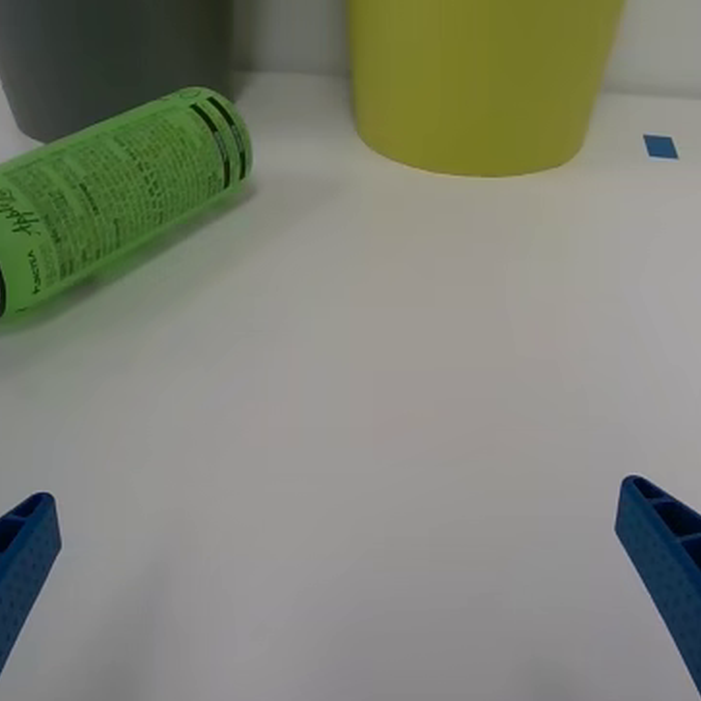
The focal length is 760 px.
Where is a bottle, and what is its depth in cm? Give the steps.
Pixel: (43, 223)
Edge pixels: (29, 154), (81, 279)
Apparent span = √((81 − 29)² + (279 − 154)²) = 135 px
Actual span ≈ 5.9 cm
Distance = focal length × actual span ÷ apparent span = 760 × 5.9 ÷ 135 = 33.2 cm
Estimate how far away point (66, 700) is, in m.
0.201
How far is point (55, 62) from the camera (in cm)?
46.4
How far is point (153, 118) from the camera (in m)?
0.376
